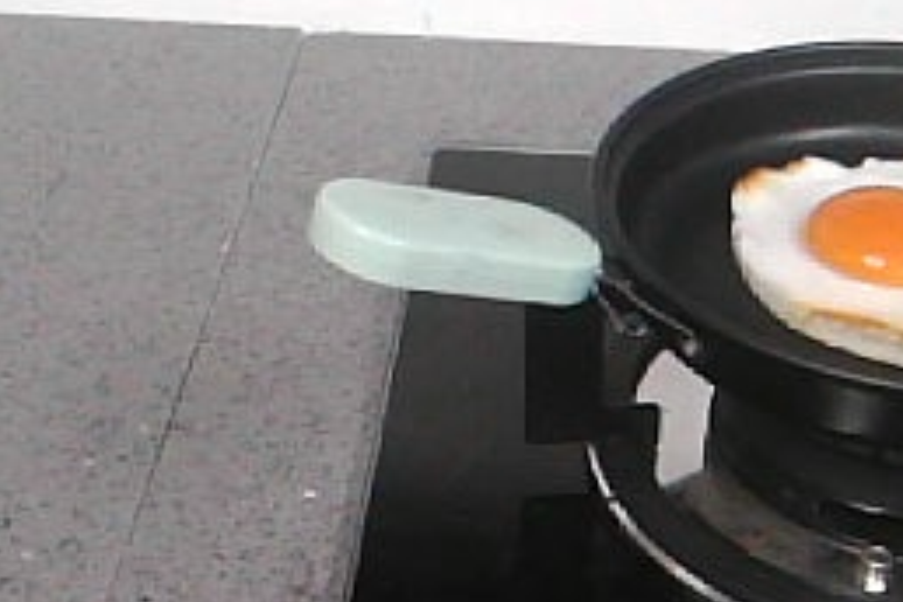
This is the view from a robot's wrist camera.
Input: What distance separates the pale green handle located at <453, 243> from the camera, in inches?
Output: 13.4 in
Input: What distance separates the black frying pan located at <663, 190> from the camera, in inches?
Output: 17.4 in
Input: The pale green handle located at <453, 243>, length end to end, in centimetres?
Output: 6.2 cm
